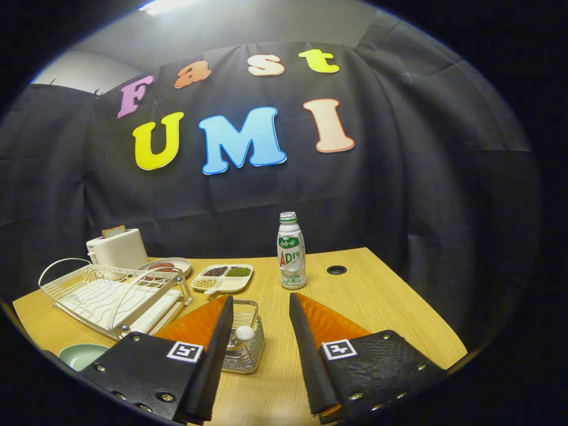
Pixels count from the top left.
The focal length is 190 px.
ok so the table @ 382,295 and pixel 131,125, which one is further away from the camera in this shot -> Pixel 131,125
What distance separates the dish rack @ 116,295 from the camera, in cm? -> 31.4 centimetres
the camera and pixel 342,281 less than 60 centimetres apart? -> Yes
The dish rack @ 116,295 to the table @ 382,295, how far, in cm? -> 63.6 centimetres
Of pixel 371,341 and pixel 246,195, which lies nearer to the camera? -> Pixel 371,341
Find the distance between pixel 155,192 and the camera. I need it in cm. -> 72.2 centimetres
What depth would a depth sensor at the camera report for pixel 395,172, in cm? -> 66.9 centimetres
Estimate how far from the lens pixel 103,183 is. I need it in cm. -> 68.2 centimetres
